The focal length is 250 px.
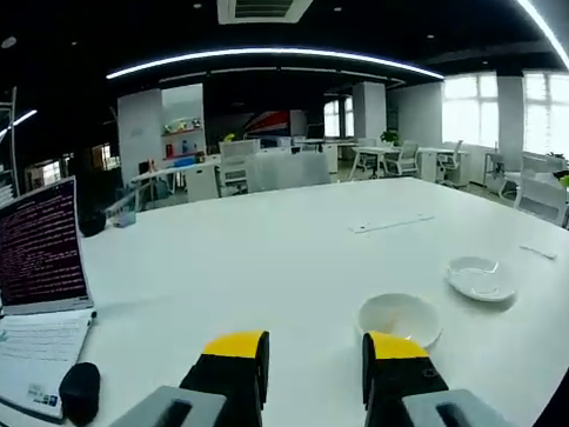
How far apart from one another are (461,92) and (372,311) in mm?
6087

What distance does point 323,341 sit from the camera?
29.6 centimetres

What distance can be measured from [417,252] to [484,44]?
14.052 feet

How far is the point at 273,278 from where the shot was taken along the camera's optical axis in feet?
1.507

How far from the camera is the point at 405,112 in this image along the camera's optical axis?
576.3cm

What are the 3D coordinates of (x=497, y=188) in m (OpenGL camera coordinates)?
(4.200, 0.544, -3.577)

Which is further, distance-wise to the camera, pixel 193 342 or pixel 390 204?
pixel 390 204

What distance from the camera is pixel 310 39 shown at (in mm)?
3168

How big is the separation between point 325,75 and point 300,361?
6.323 meters

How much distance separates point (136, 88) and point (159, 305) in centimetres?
548.0

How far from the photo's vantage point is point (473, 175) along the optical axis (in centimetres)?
426.7

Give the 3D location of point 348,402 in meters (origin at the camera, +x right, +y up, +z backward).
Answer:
(0.063, -0.200, -0.200)

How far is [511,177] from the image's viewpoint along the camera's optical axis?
1606 millimetres

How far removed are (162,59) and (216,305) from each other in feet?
13.386

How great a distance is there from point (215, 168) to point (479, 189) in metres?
4.869

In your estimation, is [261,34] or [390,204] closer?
[390,204]

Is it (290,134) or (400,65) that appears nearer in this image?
(400,65)

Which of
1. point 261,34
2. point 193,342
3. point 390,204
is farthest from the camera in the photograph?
point 261,34

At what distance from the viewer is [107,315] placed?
1.142 feet

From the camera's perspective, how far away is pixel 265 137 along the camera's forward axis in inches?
219.83

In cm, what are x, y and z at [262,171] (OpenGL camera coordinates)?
(-11.2, 21.4, -125.0)

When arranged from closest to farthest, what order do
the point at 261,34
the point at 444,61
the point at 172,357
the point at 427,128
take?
1. the point at 172,357
2. the point at 261,34
3. the point at 444,61
4. the point at 427,128

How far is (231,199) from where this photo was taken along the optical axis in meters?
1.083
